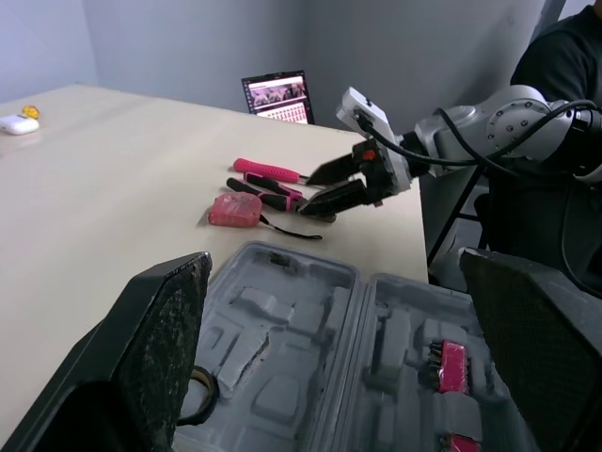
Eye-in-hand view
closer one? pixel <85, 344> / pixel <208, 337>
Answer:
pixel <85, 344>
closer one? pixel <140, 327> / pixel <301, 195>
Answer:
pixel <140, 327>
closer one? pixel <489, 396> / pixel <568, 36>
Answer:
pixel <489, 396>
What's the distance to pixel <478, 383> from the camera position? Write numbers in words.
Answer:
ten inches
